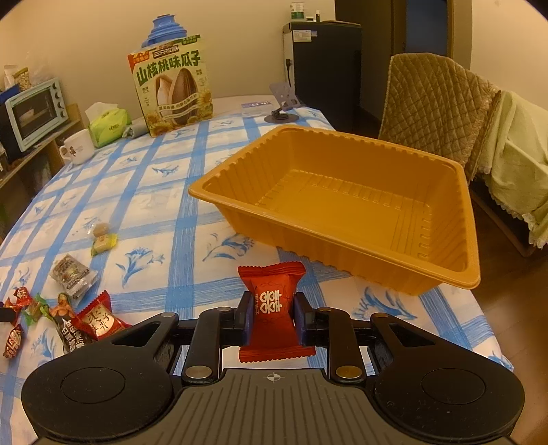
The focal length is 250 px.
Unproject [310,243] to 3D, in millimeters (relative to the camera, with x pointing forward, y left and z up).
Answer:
(221, -32, -6)

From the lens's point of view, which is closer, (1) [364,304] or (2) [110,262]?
(1) [364,304]

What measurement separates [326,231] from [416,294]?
109mm

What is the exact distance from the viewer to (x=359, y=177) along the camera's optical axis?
33.9 cm

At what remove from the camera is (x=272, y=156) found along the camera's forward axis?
0.344 meters

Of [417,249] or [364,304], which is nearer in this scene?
[364,304]

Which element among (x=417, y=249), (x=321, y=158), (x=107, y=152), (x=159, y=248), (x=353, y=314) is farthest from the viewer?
(x=107, y=152)

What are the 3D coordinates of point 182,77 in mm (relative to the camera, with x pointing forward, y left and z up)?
(529, 230, 405)

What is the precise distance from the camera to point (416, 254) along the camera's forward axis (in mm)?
245

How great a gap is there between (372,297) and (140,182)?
0.405 meters

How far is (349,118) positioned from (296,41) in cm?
40.6

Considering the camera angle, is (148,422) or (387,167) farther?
(387,167)

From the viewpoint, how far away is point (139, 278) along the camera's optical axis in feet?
0.809

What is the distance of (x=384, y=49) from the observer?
6.332 ft

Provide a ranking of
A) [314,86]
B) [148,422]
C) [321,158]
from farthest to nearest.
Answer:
[314,86]
[321,158]
[148,422]

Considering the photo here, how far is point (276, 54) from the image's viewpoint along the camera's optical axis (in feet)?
3.445

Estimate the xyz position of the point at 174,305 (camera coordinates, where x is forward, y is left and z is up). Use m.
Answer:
(0.222, 0.092, -0.064)

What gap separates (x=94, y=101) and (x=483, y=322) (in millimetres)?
1718

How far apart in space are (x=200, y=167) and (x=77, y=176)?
0.370 meters

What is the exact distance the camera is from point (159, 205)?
1.130 ft

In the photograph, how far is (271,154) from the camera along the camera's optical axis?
33.9cm

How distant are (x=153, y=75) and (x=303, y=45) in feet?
2.041

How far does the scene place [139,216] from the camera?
33.0 cm
